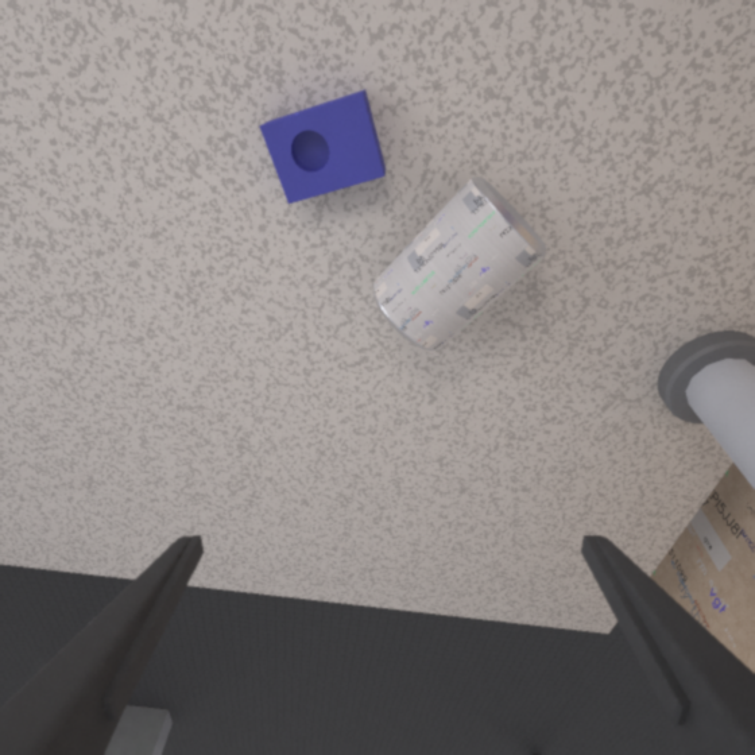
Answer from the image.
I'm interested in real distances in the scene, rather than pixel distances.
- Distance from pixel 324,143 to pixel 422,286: 121mm
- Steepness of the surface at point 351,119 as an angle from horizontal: 0 degrees
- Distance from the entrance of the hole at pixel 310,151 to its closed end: 12mm
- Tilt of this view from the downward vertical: 34 degrees
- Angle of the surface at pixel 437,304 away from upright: 85 degrees
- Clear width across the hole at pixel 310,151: 26mm
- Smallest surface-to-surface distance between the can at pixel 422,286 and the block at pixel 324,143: 44mm
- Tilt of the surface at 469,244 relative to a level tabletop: 27 degrees
